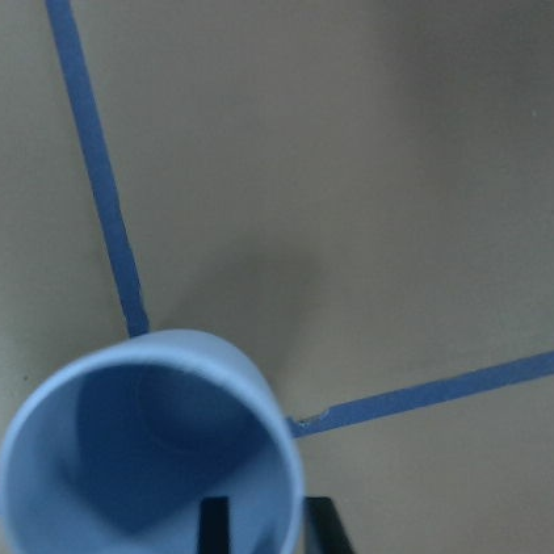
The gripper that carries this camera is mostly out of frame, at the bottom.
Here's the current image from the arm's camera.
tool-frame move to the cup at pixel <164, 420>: 36 mm to the left, 3 mm up, 96 mm forward
